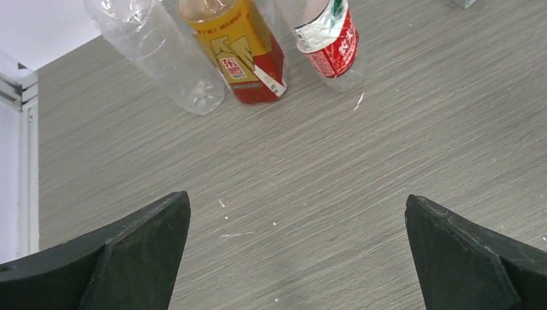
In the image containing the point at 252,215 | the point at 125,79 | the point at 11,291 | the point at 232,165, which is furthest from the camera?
the point at 125,79

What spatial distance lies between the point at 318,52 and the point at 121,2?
0.574 feet

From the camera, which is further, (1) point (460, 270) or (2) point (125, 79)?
(2) point (125, 79)

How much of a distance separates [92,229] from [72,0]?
35.5 centimetres

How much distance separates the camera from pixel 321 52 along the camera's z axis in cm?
33.7

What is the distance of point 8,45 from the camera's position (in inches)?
23.99

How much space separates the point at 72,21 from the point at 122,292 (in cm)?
62.9

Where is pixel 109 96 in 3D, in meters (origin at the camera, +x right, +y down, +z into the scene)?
(-0.231, -0.083, 0.544)

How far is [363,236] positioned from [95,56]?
1.624 ft

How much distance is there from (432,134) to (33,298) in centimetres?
35.4

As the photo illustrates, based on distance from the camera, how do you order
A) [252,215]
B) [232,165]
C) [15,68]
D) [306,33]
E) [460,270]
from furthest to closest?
[15,68] → [232,165] → [252,215] → [306,33] → [460,270]

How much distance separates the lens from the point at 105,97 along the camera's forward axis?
0.55 m

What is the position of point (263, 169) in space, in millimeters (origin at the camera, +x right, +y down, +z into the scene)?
(-10, 16, 408)

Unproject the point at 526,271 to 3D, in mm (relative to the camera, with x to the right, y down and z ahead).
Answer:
(49, 22, 67)

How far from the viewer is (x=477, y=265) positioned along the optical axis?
0.281 feet

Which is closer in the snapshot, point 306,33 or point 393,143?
point 306,33

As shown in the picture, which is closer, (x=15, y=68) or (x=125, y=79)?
(x=125, y=79)

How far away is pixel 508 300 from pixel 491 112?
0.33 meters

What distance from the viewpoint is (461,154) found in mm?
337

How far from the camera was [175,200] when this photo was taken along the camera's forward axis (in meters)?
0.14

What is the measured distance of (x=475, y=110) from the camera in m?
0.35

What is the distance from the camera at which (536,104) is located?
33.1 cm

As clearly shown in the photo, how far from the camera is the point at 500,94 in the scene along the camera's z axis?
34.7cm
